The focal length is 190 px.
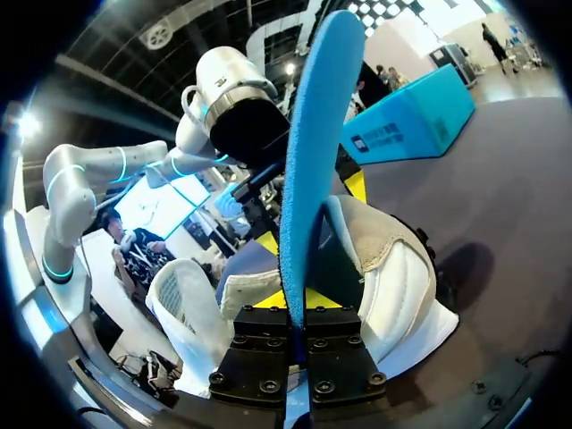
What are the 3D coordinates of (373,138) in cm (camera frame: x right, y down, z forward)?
(18.9, -20.5, 42.1)

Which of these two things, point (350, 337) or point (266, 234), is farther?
point (266, 234)

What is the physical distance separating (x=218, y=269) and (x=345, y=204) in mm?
4203

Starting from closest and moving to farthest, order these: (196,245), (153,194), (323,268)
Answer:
(323,268)
(153,194)
(196,245)

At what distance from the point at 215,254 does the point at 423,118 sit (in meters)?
4.602

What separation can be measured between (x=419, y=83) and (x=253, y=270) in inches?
22.95

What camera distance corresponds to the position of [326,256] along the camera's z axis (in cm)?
11.2

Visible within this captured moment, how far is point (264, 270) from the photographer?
17.14 inches

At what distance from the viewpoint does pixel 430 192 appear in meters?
0.226

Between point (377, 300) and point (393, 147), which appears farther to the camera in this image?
point (393, 147)

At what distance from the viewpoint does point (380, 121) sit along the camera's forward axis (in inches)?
13.77

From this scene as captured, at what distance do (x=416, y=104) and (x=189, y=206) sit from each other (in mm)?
1846

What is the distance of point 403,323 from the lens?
0.075m

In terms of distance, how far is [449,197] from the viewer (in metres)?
0.188

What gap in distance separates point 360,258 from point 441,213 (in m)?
0.173

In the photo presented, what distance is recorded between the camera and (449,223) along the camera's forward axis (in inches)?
6.36

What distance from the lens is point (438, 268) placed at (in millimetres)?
137

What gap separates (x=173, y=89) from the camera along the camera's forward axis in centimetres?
345.1

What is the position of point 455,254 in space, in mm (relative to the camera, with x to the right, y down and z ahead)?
(148, 33, 130)

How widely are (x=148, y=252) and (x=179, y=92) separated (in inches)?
203.21

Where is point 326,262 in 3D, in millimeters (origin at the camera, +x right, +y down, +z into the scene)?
(17, 26, 113)

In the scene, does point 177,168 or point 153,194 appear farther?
point 153,194

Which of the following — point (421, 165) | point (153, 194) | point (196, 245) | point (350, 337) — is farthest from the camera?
point (196, 245)
